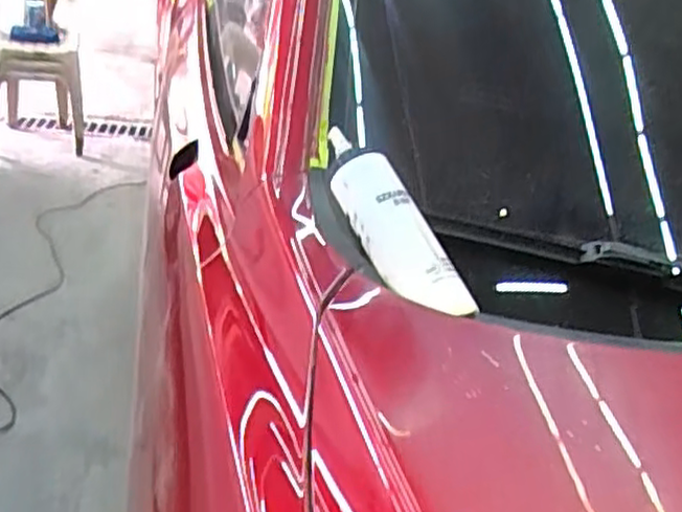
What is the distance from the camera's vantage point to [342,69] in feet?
3.139

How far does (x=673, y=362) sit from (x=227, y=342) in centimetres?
35.5

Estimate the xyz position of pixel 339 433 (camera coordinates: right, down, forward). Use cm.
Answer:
(-0.1, 14.9, 62.9)

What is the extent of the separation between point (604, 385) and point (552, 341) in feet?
0.196

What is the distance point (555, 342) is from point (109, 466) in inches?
62.84

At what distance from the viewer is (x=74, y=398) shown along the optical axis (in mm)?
2106

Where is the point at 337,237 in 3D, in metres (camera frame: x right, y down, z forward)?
(-0.003, -0.016, 0.623)

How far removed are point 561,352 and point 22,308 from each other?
2.135 meters

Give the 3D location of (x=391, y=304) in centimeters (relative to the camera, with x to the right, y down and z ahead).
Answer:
(3.9, 3.6, 56.2)

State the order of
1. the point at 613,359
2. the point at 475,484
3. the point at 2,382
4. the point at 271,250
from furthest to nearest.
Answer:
the point at 2,382
the point at 271,250
the point at 613,359
the point at 475,484

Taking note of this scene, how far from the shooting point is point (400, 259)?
1.960 feet

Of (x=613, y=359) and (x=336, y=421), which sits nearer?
(x=613, y=359)

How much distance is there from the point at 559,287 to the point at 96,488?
1.523 metres

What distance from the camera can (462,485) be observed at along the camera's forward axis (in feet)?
1.391

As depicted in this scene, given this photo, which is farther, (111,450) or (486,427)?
(111,450)

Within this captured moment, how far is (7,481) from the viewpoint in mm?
1846

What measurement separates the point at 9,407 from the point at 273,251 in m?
1.588

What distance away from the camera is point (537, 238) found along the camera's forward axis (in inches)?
25.76

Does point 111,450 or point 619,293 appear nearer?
point 619,293

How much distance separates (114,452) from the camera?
1923 mm

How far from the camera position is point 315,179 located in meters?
0.707

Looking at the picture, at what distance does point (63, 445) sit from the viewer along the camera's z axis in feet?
6.316

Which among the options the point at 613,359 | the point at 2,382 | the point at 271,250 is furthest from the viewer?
the point at 2,382
